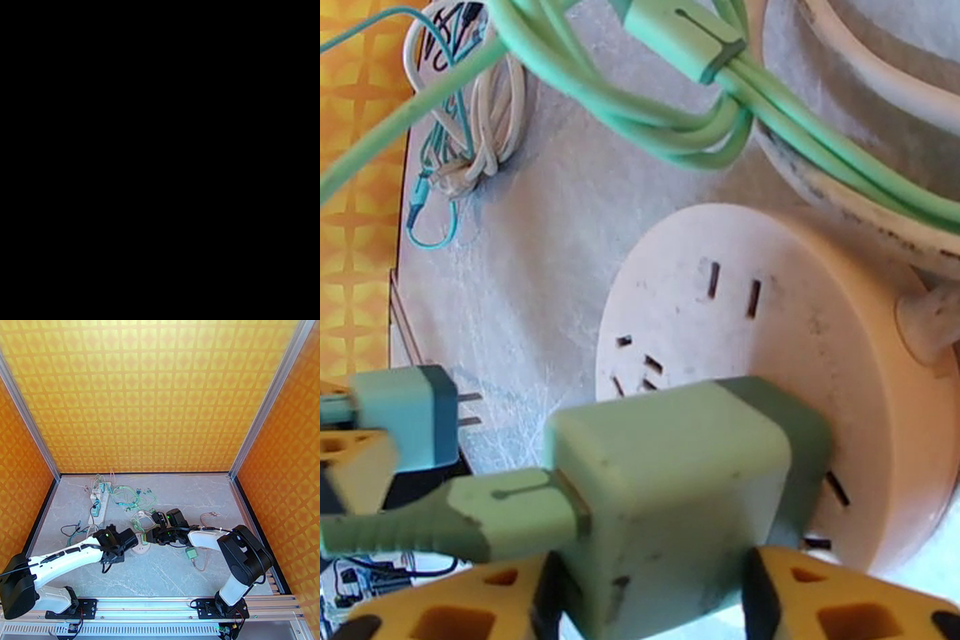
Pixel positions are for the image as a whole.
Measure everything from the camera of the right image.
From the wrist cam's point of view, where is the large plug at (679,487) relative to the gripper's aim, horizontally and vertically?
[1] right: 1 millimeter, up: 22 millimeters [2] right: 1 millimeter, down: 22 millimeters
1
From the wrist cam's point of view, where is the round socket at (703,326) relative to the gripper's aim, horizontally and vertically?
right: 8 millimeters, up: 16 millimeters
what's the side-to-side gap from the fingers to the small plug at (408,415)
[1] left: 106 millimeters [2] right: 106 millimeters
1
